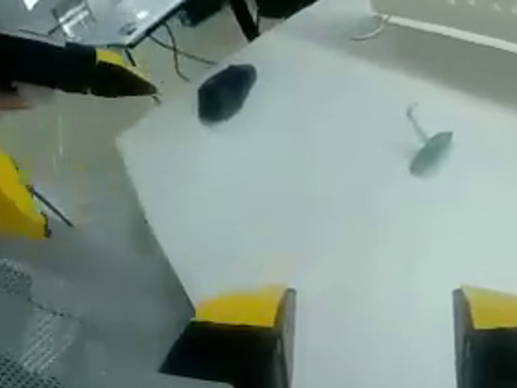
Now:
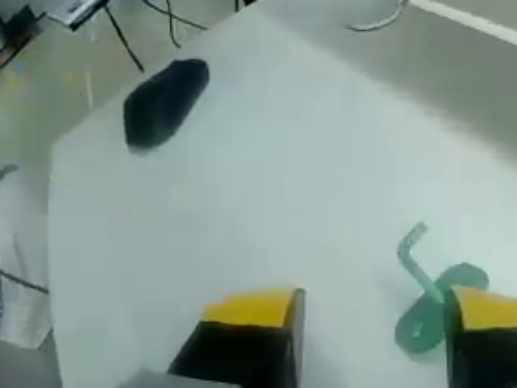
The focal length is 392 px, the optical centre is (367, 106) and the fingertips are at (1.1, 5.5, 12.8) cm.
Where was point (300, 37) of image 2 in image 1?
[319, 46]
